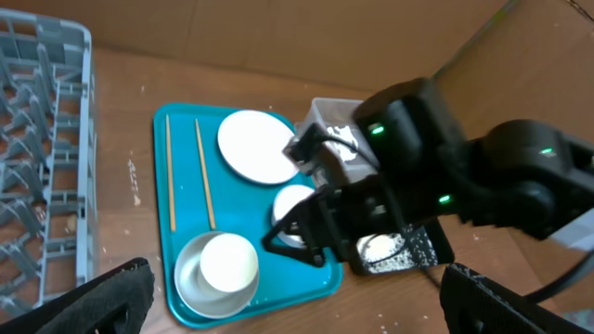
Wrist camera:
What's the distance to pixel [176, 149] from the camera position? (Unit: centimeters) 55.8
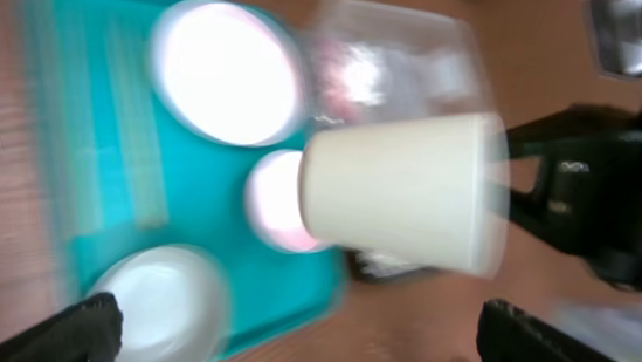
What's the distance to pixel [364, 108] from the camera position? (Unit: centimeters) 58.4
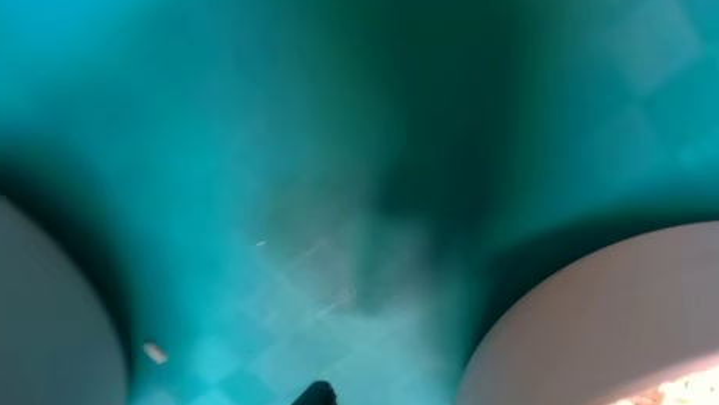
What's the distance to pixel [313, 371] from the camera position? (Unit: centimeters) 12.1
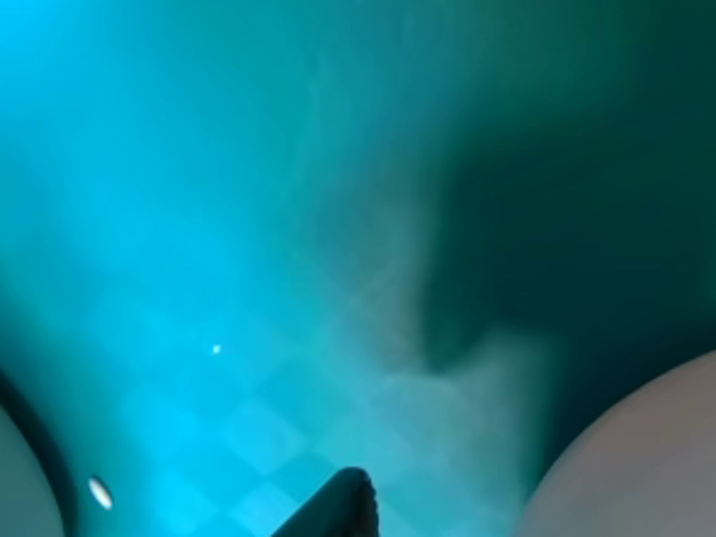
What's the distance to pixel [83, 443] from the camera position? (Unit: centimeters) 14.2
